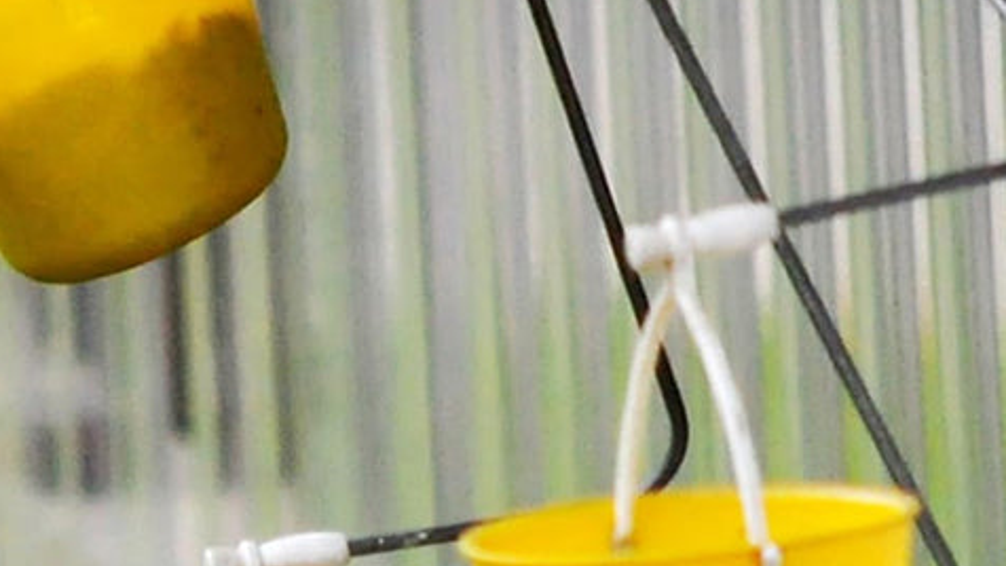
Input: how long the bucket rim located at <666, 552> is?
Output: 0.076 metres
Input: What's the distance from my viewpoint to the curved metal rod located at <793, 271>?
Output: 0.850 metres
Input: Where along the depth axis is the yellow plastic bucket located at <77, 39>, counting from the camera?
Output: 0.900 metres
